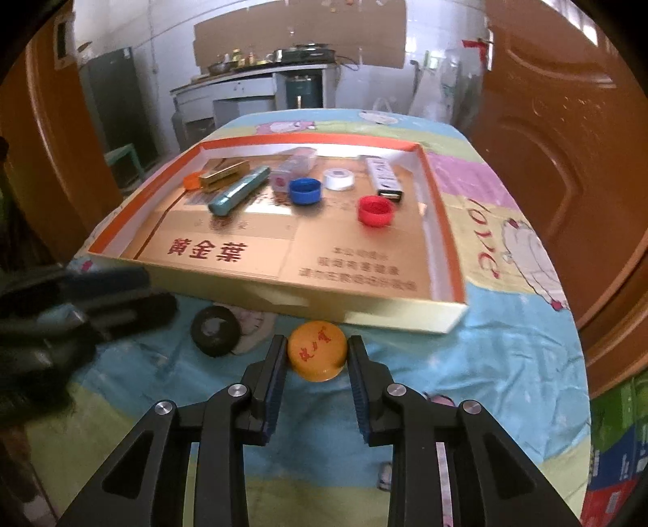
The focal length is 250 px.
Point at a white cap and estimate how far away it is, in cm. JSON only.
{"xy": [336, 178], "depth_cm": 22.2}
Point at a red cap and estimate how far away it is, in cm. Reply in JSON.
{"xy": [374, 209], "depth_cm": 20.0}
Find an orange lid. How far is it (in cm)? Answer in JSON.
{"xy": [318, 344], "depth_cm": 11.6}
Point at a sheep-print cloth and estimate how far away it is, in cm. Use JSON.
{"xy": [514, 355], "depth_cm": 12.0}
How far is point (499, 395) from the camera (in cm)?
10.6
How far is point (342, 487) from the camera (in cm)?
8.6
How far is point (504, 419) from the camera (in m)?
0.10
